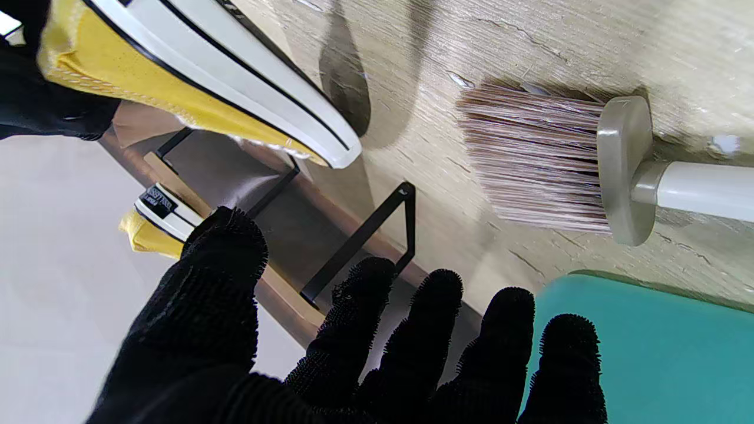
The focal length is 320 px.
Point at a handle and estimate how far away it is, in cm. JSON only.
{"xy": [700, 187], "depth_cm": 11.2}
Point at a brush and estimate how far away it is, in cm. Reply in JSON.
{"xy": [572, 177], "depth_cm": 15.3}
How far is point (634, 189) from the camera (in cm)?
12.8
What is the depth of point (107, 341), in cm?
49.2
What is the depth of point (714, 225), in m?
0.14
